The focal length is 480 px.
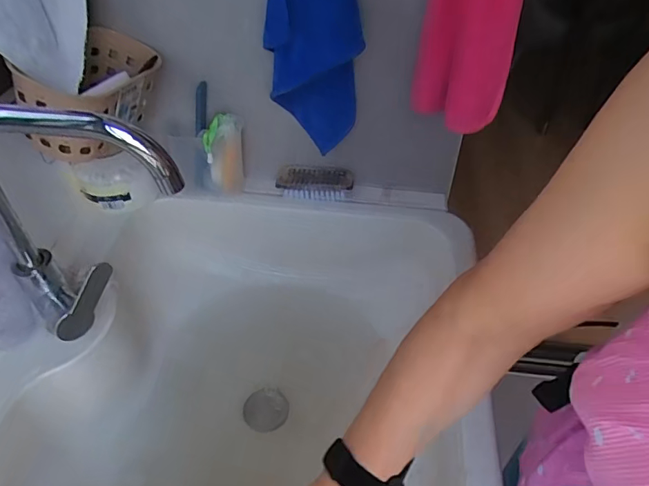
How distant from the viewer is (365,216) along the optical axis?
78.3 centimetres

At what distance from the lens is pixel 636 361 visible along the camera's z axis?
0.241 m

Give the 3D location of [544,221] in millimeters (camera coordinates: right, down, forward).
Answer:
(126, -12, 277)

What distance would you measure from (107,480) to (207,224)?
1.292 ft

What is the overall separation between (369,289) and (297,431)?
0.864ft

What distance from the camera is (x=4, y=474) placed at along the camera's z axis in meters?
0.560

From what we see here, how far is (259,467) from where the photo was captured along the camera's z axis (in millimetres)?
713

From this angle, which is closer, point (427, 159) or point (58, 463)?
point (58, 463)

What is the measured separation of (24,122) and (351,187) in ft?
1.615

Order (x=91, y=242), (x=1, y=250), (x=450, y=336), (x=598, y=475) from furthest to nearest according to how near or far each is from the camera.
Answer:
1. (x=91, y=242)
2. (x=1, y=250)
3. (x=450, y=336)
4. (x=598, y=475)

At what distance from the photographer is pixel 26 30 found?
1.804ft

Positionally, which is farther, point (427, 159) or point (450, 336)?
point (427, 159)

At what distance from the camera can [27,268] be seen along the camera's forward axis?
1.801ft

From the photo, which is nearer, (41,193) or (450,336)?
(450,336)

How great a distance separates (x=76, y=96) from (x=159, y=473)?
501 millimetres

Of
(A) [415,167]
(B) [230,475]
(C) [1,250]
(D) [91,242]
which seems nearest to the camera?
(C) [1,250]

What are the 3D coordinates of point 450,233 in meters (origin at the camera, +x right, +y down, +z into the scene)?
(0.200, -0.015, 0.769)

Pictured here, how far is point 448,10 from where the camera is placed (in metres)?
0.628

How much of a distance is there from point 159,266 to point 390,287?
399mm

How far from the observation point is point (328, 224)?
31.38 inches

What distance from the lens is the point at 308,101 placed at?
2.339 ft

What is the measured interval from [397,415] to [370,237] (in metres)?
0.467

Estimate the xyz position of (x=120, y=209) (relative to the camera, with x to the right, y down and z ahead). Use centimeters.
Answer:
(-32.5, -5.3, 77.1)
